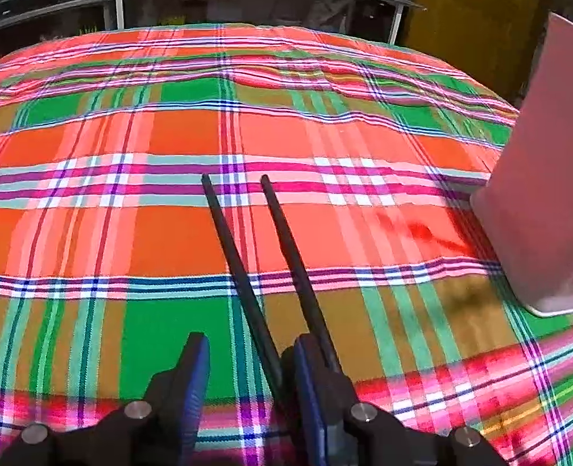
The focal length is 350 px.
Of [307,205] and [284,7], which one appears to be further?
[284,7]

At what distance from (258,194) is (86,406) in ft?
0.419

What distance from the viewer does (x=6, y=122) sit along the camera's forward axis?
0.199m

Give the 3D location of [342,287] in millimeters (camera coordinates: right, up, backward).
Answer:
(24, -23, -149)

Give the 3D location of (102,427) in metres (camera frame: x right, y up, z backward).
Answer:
(-0.041, -0.044, -0.063)

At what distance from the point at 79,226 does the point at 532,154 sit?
239 millimetres

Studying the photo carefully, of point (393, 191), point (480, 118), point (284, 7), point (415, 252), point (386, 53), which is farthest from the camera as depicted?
point (284, 7)

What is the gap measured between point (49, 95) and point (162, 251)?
206 millimetres

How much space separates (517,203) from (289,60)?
0.791 feet

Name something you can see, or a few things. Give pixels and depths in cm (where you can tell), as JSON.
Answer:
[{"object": "basket", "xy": [558, 205]}, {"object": "round table", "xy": [29, 233], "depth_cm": 13.7}]

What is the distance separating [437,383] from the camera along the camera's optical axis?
4.89 inches

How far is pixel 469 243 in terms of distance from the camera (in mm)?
185

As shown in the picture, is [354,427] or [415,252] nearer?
[354,427]

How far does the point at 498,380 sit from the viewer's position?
0.127 meters

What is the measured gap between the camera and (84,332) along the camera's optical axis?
0.115 metres

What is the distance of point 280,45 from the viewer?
1.268ft

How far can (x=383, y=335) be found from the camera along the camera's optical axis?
0.447 feet

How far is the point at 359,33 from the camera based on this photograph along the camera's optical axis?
1.428m
